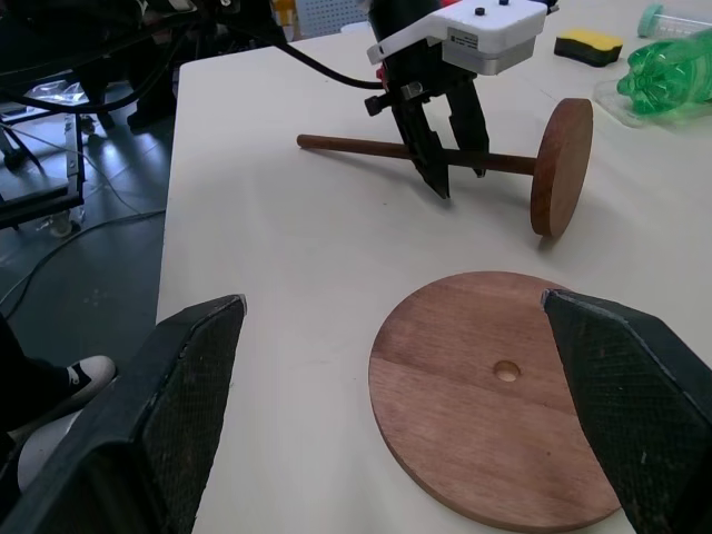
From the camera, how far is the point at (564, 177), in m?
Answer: The depth is 0.262 m.
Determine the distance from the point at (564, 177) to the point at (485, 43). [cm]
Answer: Roughly 9.2 cm in a straight line.
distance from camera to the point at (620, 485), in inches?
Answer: 2.9 in.
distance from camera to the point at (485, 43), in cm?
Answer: Its depth is about 22.7 cm.
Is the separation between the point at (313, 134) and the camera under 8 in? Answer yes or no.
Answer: no
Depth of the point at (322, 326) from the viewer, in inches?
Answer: Approximately 10.4 in.
